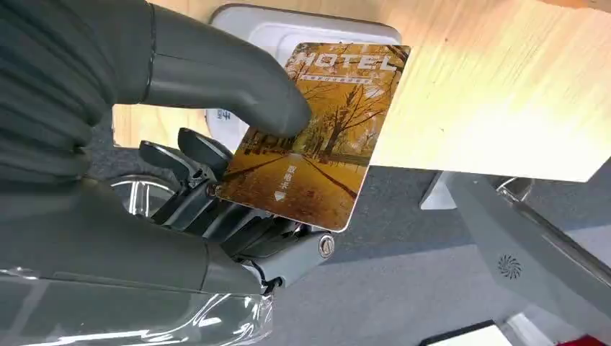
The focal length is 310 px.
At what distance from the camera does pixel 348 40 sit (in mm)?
191

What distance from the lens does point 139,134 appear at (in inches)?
8.87

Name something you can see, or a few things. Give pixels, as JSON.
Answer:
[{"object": "sensor", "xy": [287, 35]}, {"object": "card", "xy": [317, 137]}]
